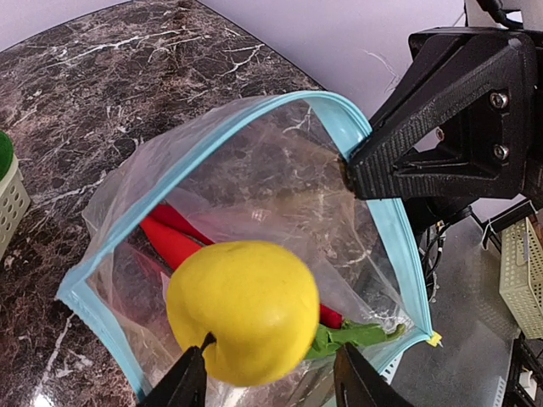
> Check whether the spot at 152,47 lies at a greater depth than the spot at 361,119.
Yes.
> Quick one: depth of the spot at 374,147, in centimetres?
8.8 cm.
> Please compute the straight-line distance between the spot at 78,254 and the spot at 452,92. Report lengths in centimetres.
33.3 cm.
